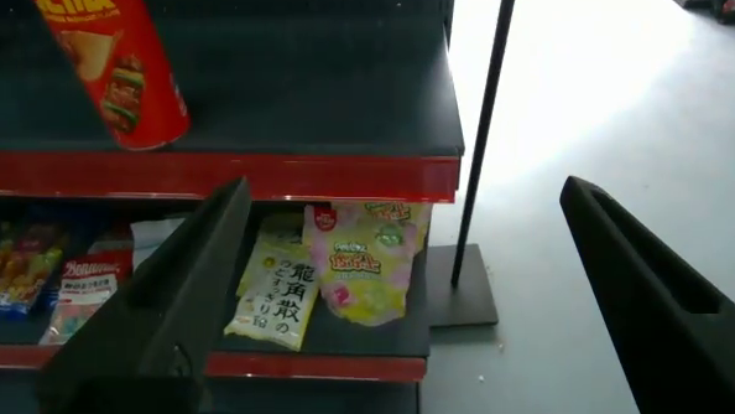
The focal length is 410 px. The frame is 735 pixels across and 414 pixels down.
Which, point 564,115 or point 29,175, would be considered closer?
point 29,175

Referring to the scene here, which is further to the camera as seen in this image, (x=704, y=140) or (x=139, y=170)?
(x=704, y=140)

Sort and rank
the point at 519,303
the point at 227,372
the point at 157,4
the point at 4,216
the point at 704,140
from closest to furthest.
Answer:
the point at 157,4, the point at 227,372, the point at 4,216, the point at 519,303, the point at 704,140

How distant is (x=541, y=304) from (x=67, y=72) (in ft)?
4.22

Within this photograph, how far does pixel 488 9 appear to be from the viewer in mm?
2483

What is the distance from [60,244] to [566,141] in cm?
179.2

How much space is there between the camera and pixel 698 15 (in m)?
2.40

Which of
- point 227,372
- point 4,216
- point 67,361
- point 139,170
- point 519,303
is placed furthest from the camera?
point 519,303

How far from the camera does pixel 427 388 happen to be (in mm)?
1115

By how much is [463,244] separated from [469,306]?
9.12 inches

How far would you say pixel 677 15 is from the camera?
2.41 metres

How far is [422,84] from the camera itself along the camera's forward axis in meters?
0.40

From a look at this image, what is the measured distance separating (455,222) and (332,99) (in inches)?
45.58

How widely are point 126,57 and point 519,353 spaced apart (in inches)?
47.18

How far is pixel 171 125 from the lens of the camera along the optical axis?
34.3 cm

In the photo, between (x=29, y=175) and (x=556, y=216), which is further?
(x=556, y=216)

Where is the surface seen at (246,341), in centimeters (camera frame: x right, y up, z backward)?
(-19.4, -21.6, -65.4)

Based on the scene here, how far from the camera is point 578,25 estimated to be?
237.4 cm

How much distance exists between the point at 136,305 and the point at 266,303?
0.63 meters

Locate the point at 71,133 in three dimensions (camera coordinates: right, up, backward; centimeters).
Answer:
(-26.5, 6.6, -36.3)

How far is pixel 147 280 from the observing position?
0.271 ft

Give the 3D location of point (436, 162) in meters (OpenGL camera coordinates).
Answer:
(0.056, 0.035, -0.329)

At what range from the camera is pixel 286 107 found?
38.2 centimetres
